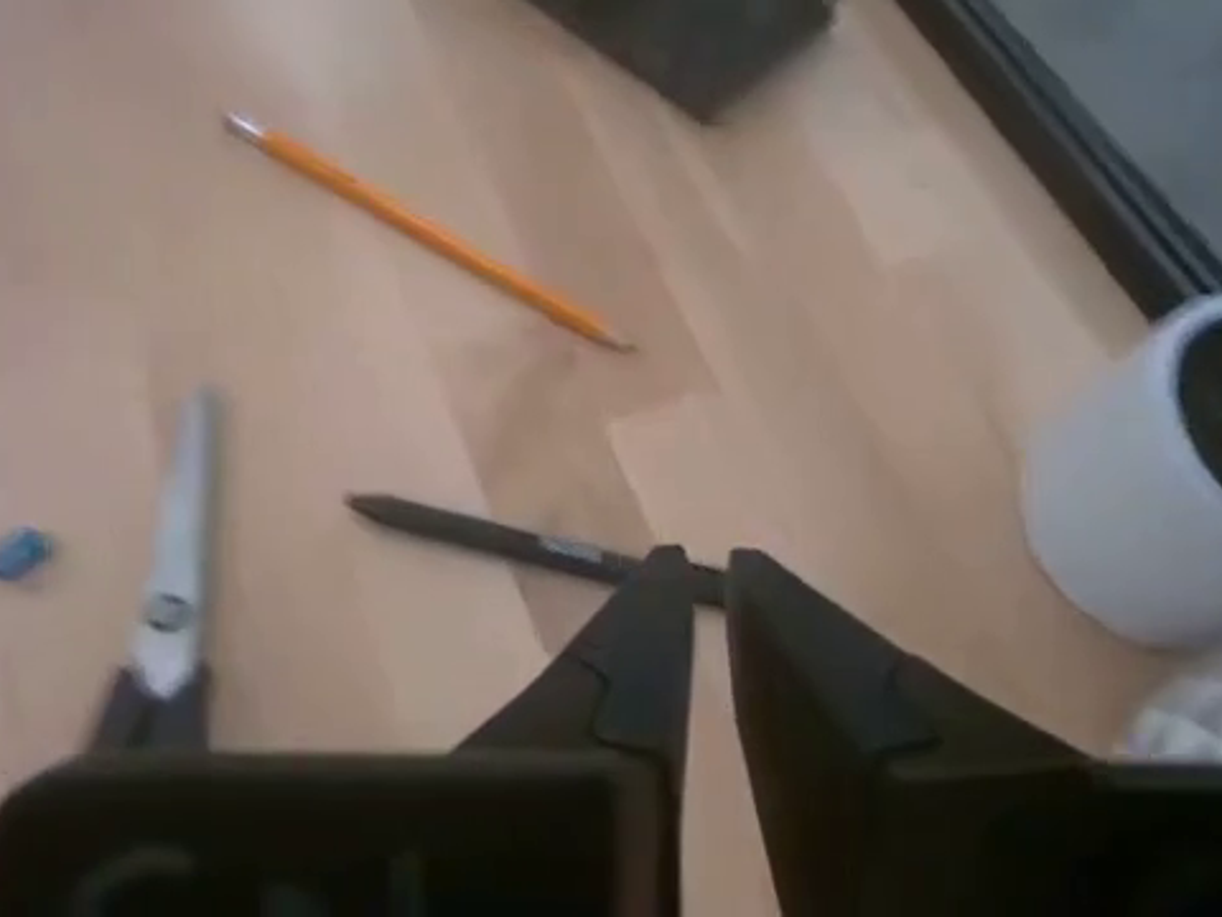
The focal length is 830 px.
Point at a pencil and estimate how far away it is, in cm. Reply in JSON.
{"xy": [271, 141], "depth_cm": 32.3}
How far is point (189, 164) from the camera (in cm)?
31.7
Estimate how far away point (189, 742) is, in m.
0.222
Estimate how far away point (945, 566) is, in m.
0.289
